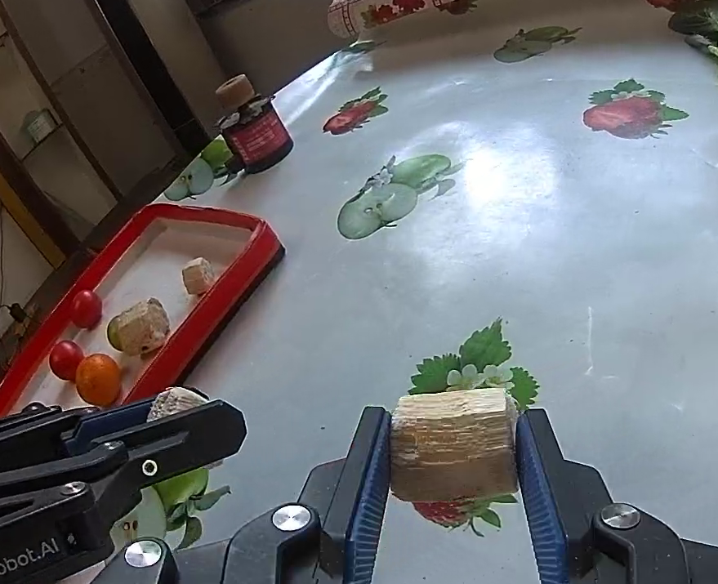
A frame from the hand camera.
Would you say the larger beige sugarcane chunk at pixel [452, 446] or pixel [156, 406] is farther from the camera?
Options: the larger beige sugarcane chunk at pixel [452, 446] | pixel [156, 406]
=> pixel [156, 406]
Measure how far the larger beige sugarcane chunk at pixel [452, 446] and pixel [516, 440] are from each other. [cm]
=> 1.5 centimetres
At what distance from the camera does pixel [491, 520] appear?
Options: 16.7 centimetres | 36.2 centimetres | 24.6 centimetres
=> 16.7 centimetres
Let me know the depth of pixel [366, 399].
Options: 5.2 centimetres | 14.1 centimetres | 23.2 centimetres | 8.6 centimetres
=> 23.2 centimetres
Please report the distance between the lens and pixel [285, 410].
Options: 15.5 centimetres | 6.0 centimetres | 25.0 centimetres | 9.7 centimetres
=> 25.0 centimetres
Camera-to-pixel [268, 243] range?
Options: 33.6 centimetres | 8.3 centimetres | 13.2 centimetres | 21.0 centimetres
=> 33.6 centimetres
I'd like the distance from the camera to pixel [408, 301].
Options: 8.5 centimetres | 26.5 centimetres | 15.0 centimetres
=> 26.5 centimetres
